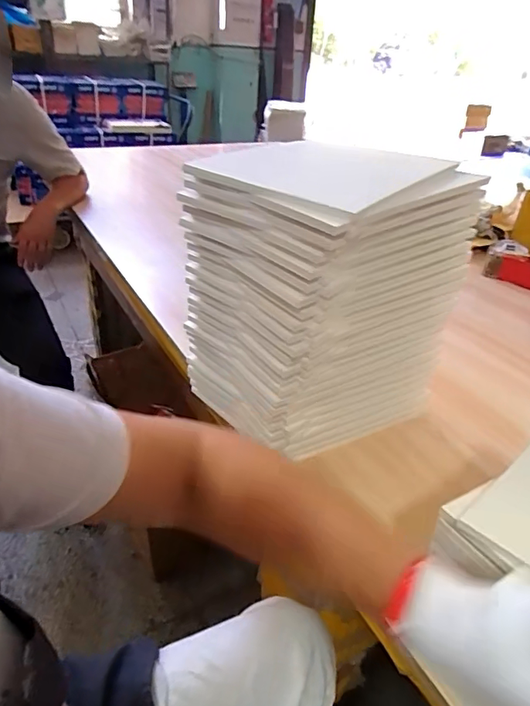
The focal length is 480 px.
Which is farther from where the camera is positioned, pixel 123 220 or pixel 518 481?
pixel 123 220

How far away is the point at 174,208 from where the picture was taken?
4.498ft

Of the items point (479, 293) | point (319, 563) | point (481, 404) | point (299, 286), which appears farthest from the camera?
point (479, 293)

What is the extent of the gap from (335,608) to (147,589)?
0.811 m

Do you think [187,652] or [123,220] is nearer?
[187,652]

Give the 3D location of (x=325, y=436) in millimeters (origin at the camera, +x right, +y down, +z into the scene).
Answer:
(74, 103, 594)

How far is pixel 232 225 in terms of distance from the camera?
18.23 inches

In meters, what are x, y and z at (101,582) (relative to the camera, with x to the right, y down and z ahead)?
(-0.437, 0.612, 1.296)

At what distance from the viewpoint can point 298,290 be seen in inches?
16.77

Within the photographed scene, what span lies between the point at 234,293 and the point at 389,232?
0.546 feet

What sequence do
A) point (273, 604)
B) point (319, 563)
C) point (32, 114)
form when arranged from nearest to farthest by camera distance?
point (319, 563), point (273, 604), point (32, 114)

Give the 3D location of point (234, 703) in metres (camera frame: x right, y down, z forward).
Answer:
(-0.030, 0.346, 0.479)

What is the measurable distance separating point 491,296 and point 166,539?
1.026m

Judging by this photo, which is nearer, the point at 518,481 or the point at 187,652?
the point at 518,481

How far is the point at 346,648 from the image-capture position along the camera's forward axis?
744 mm

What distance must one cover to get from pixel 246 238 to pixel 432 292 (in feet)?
0.779

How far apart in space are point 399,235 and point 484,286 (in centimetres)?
71.4

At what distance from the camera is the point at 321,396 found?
548 millimetres

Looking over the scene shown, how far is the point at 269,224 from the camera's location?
1.417 ft

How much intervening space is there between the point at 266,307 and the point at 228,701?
391mm

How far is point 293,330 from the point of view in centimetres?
45.0

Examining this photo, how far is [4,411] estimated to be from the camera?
26.2 cm

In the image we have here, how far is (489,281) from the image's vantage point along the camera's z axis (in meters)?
1.086
